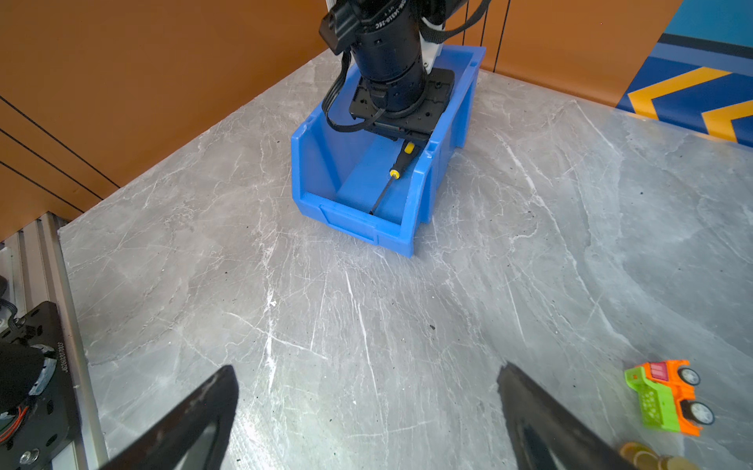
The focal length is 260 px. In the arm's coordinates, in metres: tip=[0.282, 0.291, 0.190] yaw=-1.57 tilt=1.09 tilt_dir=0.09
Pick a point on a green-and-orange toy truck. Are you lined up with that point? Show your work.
Green-and-orange toy truck: pixel (668, 396)
Spot straight below the gripper: (398, 405)
Offset right in the picture ≈ 0.198 m
Offset up in the picture ≈ 0.001 m
Picture right, in the arm's axes = (cos(yaw), sin(yaw)) = (cos(-1.57), sin(-1.57)) = (0.001, -1.000)
Picture up, in the arm's axes = (-sin(yaw), cos(yaw)) = (1.000, 0.001)
Move = offset right × picture right + offset up × picture up = 0.198 × (0.001, -1.000) + 0.001 × (1.000, 0.001) = (0.001, -0.198) m
Target = tip + move = (0.282, 0.291) + (0.001, -0.198) = (0.283, 0.093) m
Distance to move = √(0.001² + (-0.198)²) = 0.198 m
Lined up (within 0.02 m)? 0.198 ≥ 0.02, so no
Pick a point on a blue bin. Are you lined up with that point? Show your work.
Blue bin: pixel (354, 227)
Spot straight below the gripper: (398, 405)
Offset right in the picture ≈ -0.036 m
Offset up in the picture ≈ 0.159 m
Picture right, in the arm's axes = (cos(yaw), sin(yaw)) = (cos(-1.57), sin(-1.57)) = (0.001, -1.000)
Picture up, in the arm's axes = (-sin(yaw), cos(yaw)) = (1.000, 0.001)
Move = offset right × picture right + offset up × picture up = -0.036 × (0.001, -1.000) + 0.159 × (1.000, 0.001) = (0.159, 0.036) m
Target = tip + move = (0.282, 0.291) + (0.159, 0.036) = (0.441, 0.327) m
Distance to move = √(0.159² + 0.036²) = 0.163 m
Lined up (within 0.02 m)? 0.163 ≥ 0.02, so no
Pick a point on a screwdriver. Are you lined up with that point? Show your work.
Screwdriver: pixel (397, 167)
Spot straight below the gripper: (398, 405)
Offset right in the picture ≈ 0.019 m
Offset up in the picture ≈ 0.262 m
Picture right, in the arm's axes = (cos(yaw), sin(yaw)) = (cos(-1.57), sin(-1.57)) = (0.001, -1.000)
Picture up, in the arm's axes = (-sin(yaw), cos(yaw)) = (1.000, 0.001)
Move = offset right × picture right + offset up × picture up = 0.019 × (0.001, -1.000) + 0.262 × (1.000, 0.001) = (0.262, -0.019) m
Target = tip + move = (0.282, 0.291) + (0.262, -0.019) = (0.544, 0.272) m
Distance to move = √(0.262² + (-0.019)²) = 0.263 m
Lined up (within 0.02 m)? 0.263 ≥ 0.02, so no
